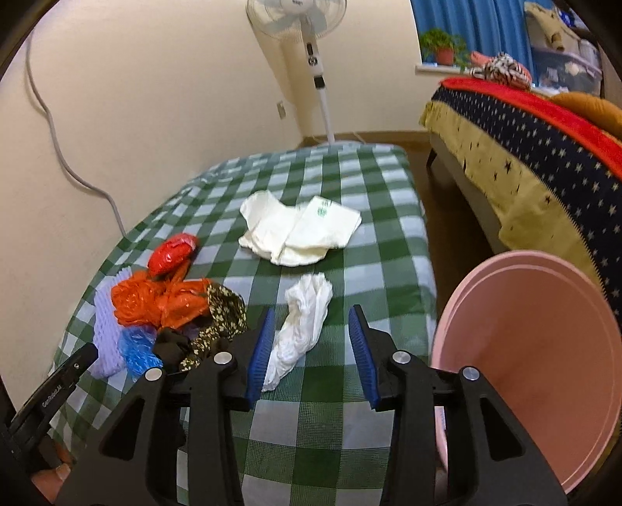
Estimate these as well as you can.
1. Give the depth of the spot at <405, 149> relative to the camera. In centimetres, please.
123.4 centimetres
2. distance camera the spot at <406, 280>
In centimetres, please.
17.9 centimetres
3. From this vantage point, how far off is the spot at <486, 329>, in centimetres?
23.3 centimetres
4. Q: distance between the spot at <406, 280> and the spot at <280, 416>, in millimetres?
138 millimetres
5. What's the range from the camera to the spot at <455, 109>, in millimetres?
542 millimetres
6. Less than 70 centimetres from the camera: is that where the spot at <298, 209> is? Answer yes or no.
yes
